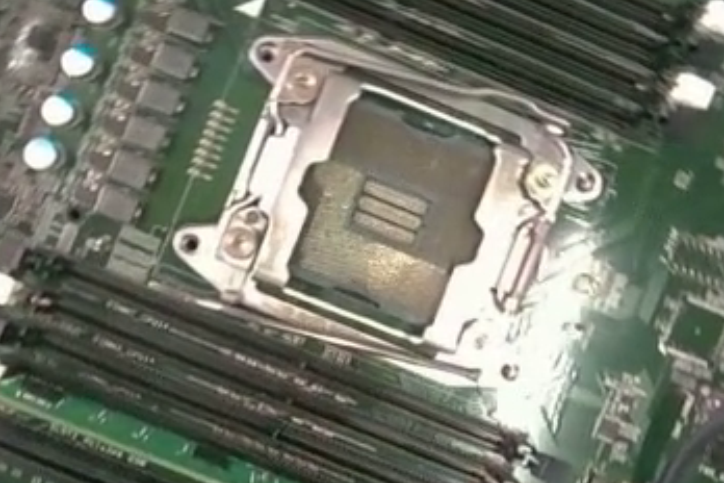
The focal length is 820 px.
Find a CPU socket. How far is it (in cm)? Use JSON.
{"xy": [383, 225], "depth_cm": 22.3}
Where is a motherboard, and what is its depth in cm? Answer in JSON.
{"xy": [286, 188], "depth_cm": 21.6}
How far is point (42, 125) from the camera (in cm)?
22.3
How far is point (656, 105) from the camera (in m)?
0.215
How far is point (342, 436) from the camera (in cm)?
22.4
